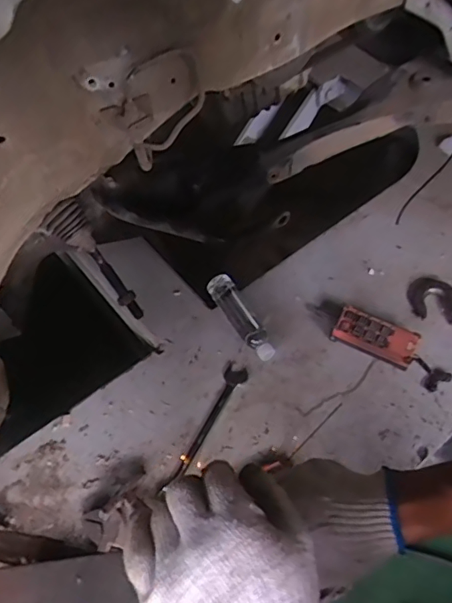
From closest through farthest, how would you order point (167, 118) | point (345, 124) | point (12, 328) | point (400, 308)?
point (167, 118), point (12, 328), point (345, 124), point (400, 308)

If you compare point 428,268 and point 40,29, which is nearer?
point 40,29

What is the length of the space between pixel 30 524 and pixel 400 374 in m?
0.74

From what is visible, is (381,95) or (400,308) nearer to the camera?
(381,95)

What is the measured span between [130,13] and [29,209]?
9.66 inches

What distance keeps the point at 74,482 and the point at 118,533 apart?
13.7 cm

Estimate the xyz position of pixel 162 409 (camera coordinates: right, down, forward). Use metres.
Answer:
(-0.125, 0.211, 1.002)

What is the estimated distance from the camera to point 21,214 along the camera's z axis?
60.8cm

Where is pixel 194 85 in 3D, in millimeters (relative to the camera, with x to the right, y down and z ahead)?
(-34, -237, 573)

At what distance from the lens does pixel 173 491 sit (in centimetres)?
34.6

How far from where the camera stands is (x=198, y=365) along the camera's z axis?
1.06 metres

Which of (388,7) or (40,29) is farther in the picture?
(388,7)

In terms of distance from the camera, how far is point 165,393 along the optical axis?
40.05 inches

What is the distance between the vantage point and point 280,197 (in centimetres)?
177.2

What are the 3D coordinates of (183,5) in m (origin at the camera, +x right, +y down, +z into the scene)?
(-0.041, -0.284, 0.503)

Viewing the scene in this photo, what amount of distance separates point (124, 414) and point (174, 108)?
617mm

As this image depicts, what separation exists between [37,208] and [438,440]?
2.615 feet

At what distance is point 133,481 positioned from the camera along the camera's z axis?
2.993ft

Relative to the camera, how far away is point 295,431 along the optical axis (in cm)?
96.2

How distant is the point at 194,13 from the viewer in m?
0.52

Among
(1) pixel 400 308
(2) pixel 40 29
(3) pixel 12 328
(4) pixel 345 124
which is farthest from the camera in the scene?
(1) pixel 400 308

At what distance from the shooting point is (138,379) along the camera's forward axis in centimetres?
103.3

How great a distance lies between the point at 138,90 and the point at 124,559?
44.7cm
